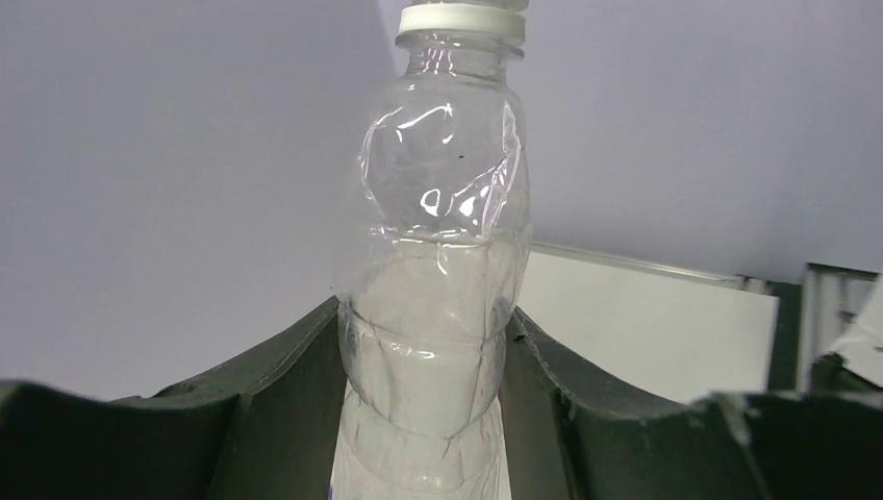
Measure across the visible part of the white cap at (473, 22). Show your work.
Actual size ≈ 2.8 cm
Endpoints: (401, 22), (524, 22)
Size in the image = 524 - 401 = 123 px
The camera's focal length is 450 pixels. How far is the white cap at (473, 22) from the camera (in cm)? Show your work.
Distance = focal length × actual size / size in the image = 450 × 2.8 / 123 = 10.2 cm
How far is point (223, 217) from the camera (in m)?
0.67
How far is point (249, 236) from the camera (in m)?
0.72
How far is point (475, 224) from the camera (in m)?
0.10
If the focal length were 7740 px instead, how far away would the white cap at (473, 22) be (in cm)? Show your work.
Distance = focal length × actual size / size in the image = 7740 × 2.8 / 123 = 176.2 cm
